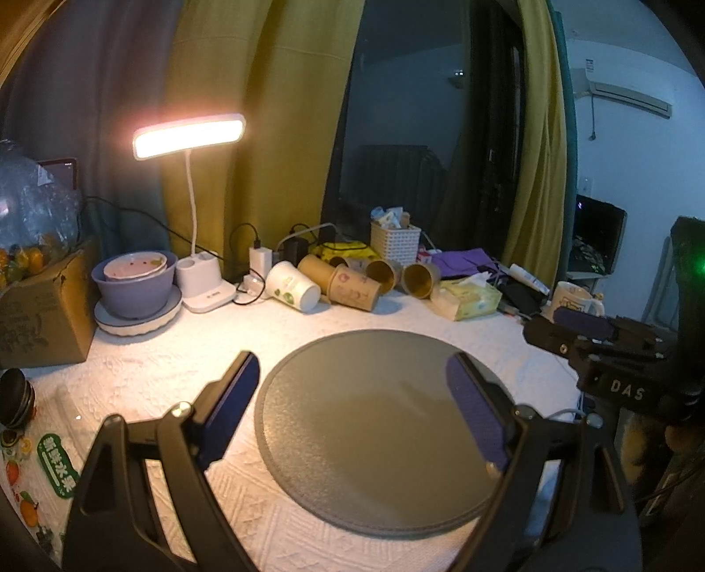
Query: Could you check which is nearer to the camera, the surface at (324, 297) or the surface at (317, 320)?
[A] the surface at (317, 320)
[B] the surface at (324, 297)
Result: A
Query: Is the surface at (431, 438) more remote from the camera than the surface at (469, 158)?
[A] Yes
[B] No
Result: B
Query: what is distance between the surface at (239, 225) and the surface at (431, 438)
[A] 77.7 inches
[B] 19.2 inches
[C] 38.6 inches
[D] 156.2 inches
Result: B
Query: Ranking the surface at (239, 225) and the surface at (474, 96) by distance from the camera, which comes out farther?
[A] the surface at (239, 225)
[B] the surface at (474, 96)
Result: B
